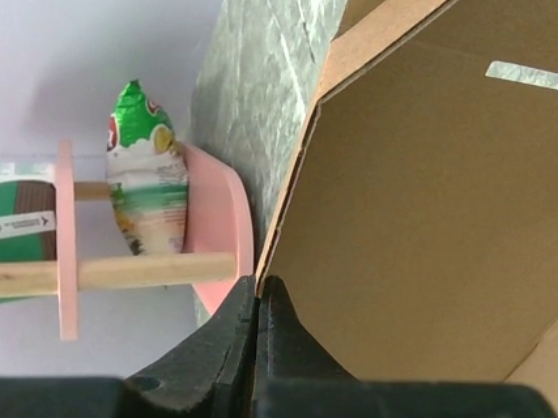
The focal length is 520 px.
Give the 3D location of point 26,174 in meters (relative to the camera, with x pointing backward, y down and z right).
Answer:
(-0.601, -0.040, -0.295)

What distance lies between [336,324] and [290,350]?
89 millimetres

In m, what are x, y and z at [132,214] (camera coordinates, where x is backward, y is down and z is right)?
(-0.673, 0.008, -0.191)

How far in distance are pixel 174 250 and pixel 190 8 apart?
31.7 centimetres

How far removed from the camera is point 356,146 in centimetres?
14.1

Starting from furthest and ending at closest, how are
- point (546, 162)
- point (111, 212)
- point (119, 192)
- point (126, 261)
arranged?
point (111, 212) > point (119, 192) > point (126, 261) > point (546, 162)

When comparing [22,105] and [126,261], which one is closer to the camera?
[126,261]

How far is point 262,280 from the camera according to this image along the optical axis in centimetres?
14.2

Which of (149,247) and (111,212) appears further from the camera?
(111,212)

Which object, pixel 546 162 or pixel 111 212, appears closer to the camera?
pixel 546 162

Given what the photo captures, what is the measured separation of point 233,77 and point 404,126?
49.6 centimetres

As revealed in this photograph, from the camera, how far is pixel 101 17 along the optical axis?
65.5cm

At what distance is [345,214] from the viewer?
0.15 metres

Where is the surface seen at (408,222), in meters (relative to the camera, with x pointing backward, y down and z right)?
(-0.159, 0.004, 0.040)

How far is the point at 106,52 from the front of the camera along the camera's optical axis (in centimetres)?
71.0

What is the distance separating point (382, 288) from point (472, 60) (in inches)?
3.05

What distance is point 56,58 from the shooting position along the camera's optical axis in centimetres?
70.4

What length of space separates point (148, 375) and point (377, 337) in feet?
0.40

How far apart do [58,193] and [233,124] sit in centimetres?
21.9

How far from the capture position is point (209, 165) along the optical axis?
0.61 m

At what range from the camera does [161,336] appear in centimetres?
80.9

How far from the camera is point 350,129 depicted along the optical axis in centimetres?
13.7

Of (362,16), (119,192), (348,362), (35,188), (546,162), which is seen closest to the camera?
(362,16)
